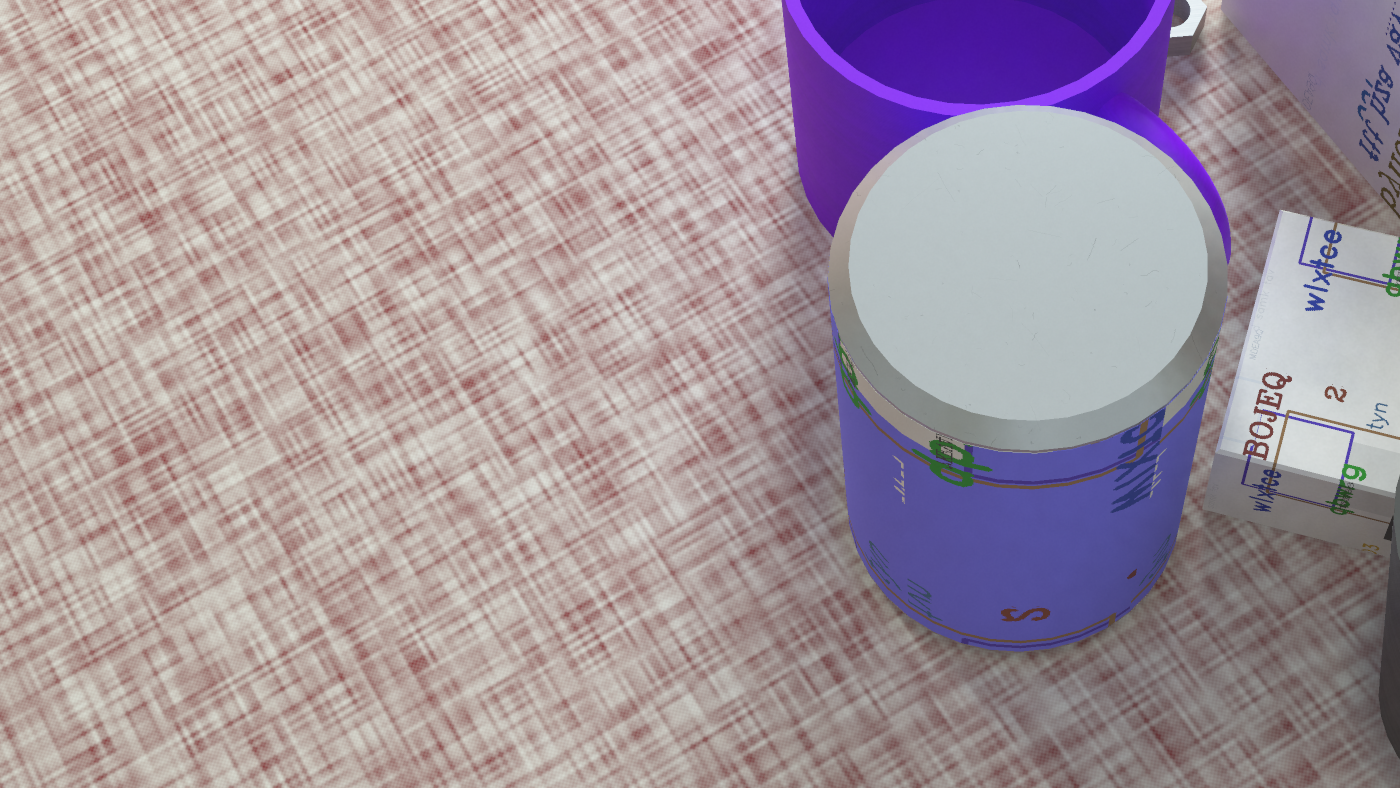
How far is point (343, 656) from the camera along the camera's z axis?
1.797ft

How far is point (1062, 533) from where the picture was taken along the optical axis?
473mm

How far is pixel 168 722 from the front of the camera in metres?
0.544

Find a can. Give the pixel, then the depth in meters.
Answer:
(1022,370), 0.442 meters

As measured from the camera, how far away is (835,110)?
0.530 metres

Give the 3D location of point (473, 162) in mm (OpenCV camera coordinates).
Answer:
(-56, -57, 604)

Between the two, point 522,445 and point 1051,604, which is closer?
point 1051,604

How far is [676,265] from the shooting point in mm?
586

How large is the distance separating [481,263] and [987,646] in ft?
0.514

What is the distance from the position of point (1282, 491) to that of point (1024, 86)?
12.8cm

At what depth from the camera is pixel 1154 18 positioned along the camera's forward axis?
1.686 ft

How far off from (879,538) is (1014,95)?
0.450 ft

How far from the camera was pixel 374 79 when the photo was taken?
61.8cm

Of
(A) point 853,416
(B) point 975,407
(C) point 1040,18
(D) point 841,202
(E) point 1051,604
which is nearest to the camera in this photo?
(B) point 975,407

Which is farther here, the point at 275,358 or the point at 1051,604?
the point at 275,358

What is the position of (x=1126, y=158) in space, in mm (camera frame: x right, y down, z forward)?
(80, -44, 460)

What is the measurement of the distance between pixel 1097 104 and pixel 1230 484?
0.287 ft

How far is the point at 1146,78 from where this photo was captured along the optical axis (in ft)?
1.729
